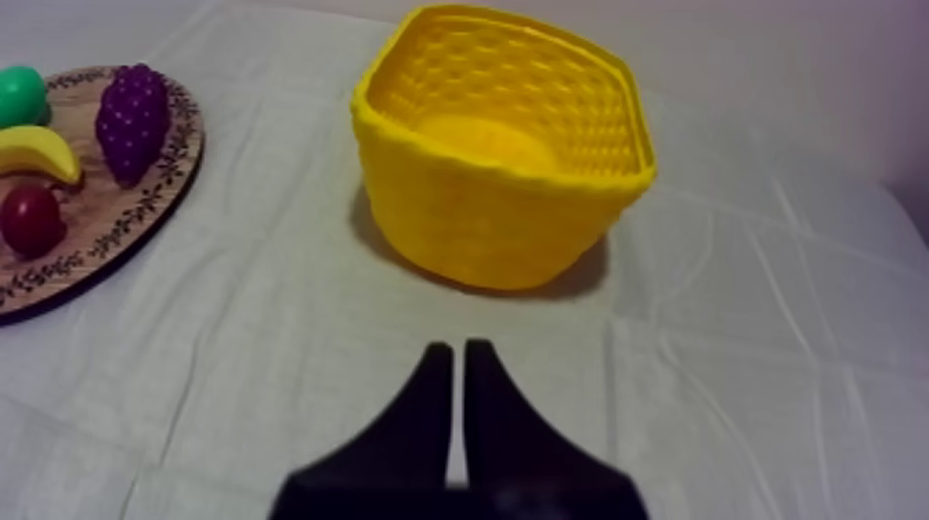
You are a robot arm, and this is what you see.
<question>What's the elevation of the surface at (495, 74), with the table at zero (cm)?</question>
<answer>5.1 centimeters.</answer>
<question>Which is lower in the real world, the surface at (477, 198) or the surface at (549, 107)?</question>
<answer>The surface at (549, 107).</answer>
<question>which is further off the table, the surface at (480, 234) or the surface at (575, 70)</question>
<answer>The surface at (575, 70).</answer>
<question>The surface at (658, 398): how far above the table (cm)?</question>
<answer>0.0 centimeters.</answer>
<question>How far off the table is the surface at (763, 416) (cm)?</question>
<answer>0.0 centimeters.</answer>
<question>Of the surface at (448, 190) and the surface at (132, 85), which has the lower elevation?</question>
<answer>The surface at (132, 85).</answer>
